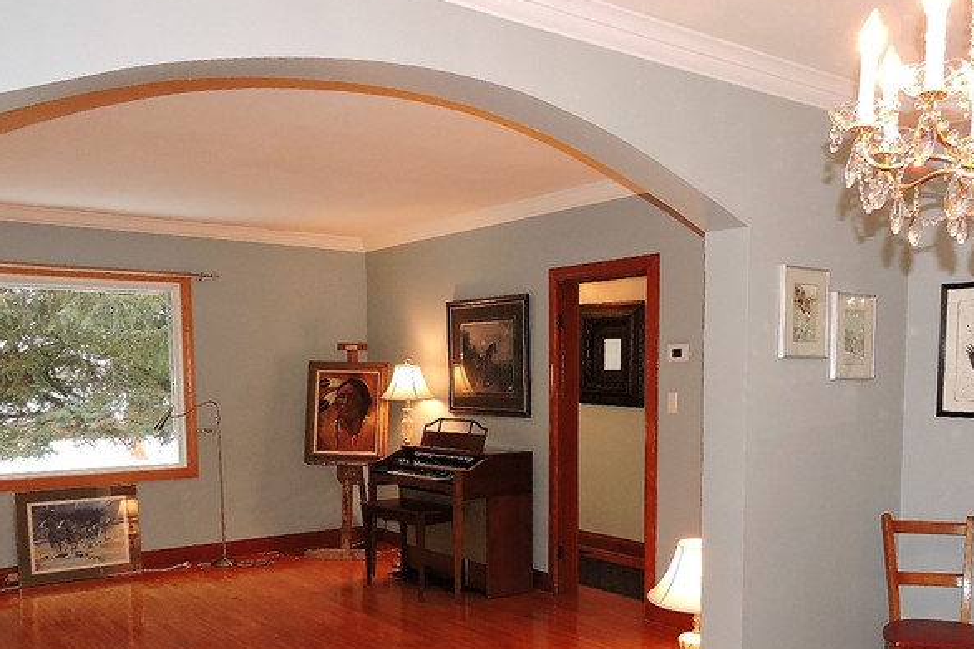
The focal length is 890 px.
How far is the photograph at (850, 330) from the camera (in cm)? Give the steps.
Endpoints: (854, 294), (851, 379)
Real size ≈ 35.1 cm
Size in pixels = sqrt((854 - 851)^2 + (379 - 294)^2) = 85 px
Depth = focal length * real size / size in pixels = 890 * 35.1 / 85 = 367.5 cm
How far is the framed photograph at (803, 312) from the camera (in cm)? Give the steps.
Endpoints: (805, 267), (803, 358)
Real size ≈ 35.4 cm
Size in pixels = sqrt((805 - 803)^2 + (358 - 267)^2) = 91 px
Depth = focal length * real size / size in pixels = 890 * 35.4 / 91 = 346.2 cm
